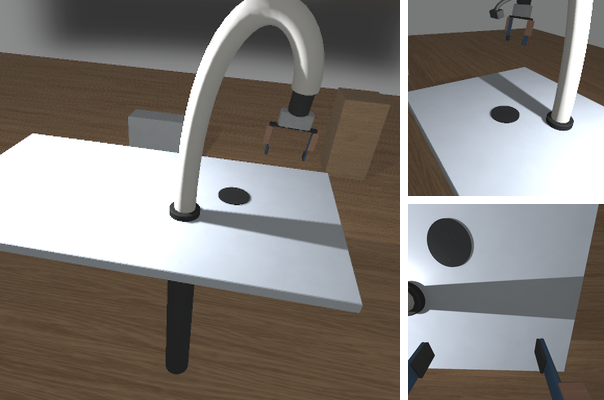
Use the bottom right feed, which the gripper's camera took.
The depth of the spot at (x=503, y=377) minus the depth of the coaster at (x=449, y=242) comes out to 1101 mm.
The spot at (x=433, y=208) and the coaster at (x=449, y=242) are 72 mm apart.
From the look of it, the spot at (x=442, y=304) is 315 mm from the camera.
